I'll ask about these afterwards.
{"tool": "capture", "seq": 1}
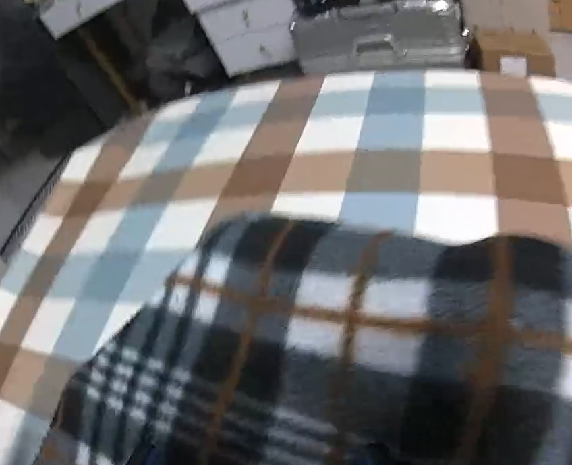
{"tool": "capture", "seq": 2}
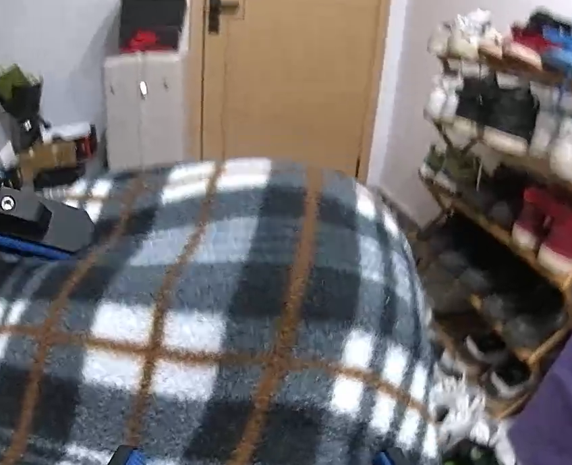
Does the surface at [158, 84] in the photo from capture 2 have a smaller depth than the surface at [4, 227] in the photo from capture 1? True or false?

True.

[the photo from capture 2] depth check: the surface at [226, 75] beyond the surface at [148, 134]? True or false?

True.

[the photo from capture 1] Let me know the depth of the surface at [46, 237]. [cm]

47 centimeters.

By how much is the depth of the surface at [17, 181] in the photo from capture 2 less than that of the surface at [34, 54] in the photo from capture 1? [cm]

32 centimeters.

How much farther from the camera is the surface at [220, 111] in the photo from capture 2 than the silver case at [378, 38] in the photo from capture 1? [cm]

83 centimeters.

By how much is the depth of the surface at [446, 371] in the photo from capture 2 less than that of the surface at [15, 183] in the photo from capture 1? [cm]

103 centimeters.

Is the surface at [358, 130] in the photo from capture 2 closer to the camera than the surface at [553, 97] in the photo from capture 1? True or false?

False.

